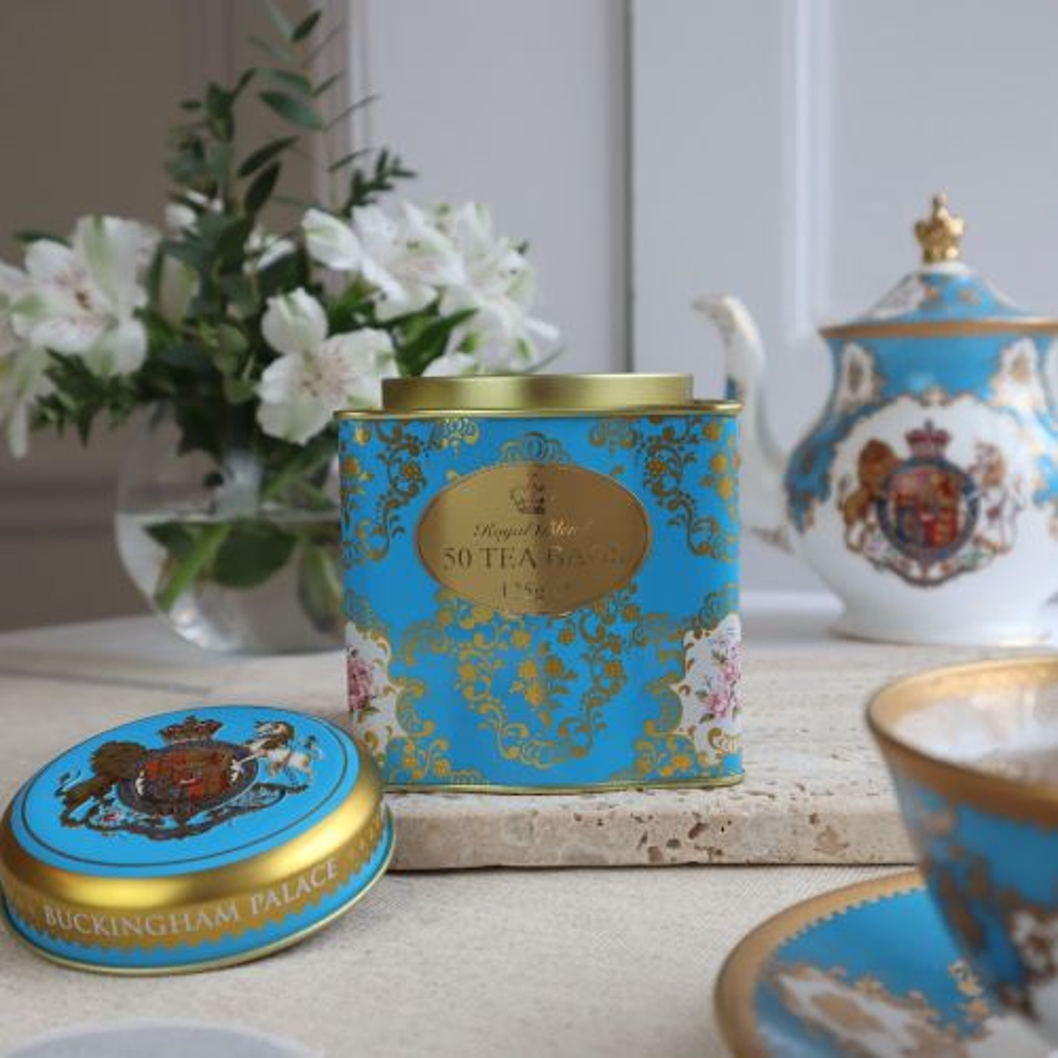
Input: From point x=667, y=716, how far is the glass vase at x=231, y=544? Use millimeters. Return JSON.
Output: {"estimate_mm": 272}
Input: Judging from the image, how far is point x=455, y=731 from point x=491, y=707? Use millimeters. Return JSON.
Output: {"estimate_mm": 12}
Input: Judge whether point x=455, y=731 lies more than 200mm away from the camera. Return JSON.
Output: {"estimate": true}
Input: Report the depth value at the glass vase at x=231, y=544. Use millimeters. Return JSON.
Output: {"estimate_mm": 798}
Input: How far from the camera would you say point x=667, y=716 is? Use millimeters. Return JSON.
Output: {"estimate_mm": 575}
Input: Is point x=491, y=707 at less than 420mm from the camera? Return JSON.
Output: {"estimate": false}
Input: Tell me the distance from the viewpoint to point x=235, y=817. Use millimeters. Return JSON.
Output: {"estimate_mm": 509}
